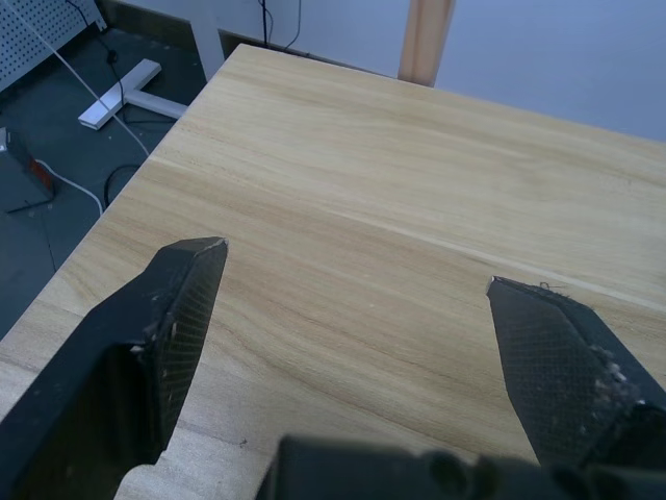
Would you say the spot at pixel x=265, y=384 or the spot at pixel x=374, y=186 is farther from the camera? spot at pixel x=374, y=186
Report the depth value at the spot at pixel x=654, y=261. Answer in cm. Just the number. 17.0
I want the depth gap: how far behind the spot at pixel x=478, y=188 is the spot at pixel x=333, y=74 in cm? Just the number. 6.1
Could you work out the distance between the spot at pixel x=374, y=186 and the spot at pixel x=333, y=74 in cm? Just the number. 9.9
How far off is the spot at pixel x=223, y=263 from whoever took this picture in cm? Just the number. 10.5
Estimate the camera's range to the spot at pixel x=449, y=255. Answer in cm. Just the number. 18.1
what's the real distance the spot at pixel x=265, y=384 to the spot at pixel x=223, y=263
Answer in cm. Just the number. 7.1
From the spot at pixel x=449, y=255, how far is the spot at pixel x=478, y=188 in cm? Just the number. 4.3
